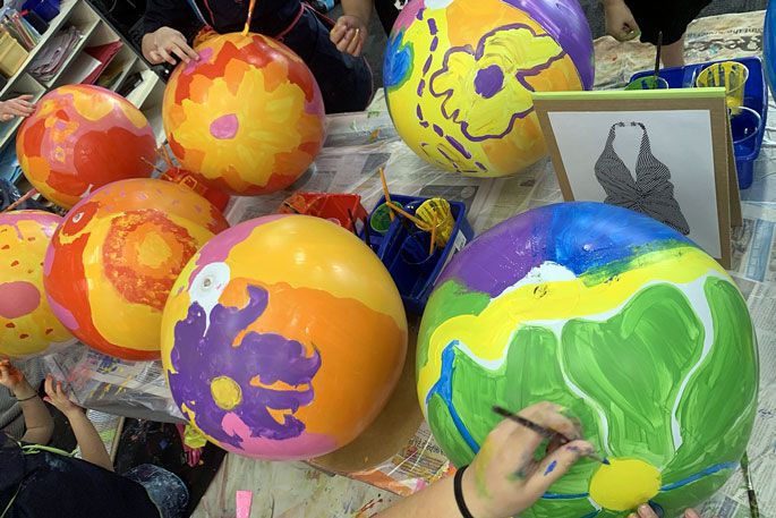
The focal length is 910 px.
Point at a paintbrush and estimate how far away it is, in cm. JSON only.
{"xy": [543, 431], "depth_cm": 110.5}
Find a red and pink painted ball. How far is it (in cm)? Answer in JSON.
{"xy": [125, 262], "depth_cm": 159.6}
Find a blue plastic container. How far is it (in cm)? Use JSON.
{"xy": [749, 101], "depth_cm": 157.4}
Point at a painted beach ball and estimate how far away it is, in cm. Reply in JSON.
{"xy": [282, 339], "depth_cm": 132.2}
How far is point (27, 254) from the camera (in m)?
1.828
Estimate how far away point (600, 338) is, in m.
1.145
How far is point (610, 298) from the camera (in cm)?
116.4
